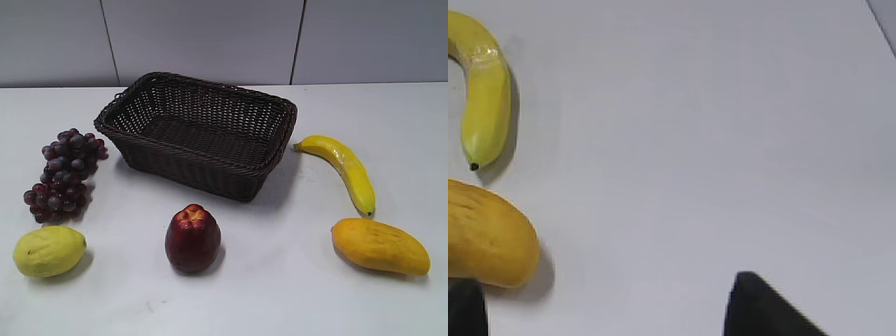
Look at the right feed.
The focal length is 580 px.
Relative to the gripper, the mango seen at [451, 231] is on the left.
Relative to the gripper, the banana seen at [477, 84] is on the left.
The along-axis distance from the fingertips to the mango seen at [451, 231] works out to 19.8 centimetres.
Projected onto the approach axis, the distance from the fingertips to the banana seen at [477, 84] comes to 32.7 centimetres.
